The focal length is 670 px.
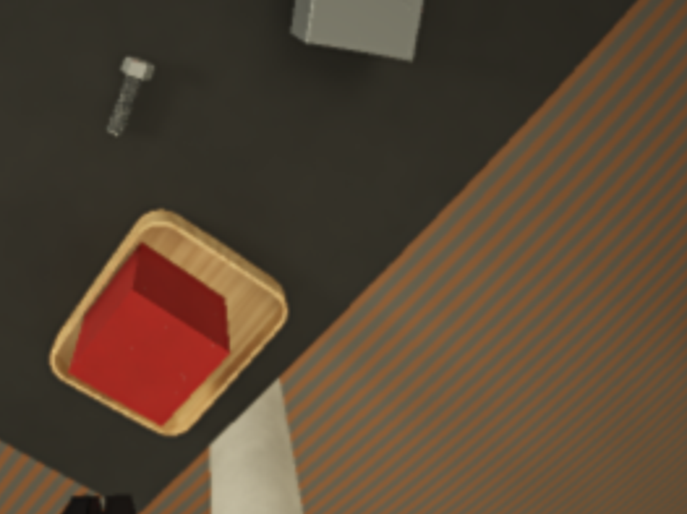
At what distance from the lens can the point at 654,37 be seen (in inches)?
50.85

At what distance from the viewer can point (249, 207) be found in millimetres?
339

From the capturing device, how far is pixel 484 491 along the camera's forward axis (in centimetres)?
174.5

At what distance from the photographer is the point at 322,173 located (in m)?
0.340

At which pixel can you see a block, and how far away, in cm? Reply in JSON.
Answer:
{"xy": [152, 337], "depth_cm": 29.3}

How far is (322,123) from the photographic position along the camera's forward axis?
0.329m

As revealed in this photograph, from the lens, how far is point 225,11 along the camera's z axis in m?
0.297

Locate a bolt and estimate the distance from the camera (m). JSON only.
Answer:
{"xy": [129, 92], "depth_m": 0.293}
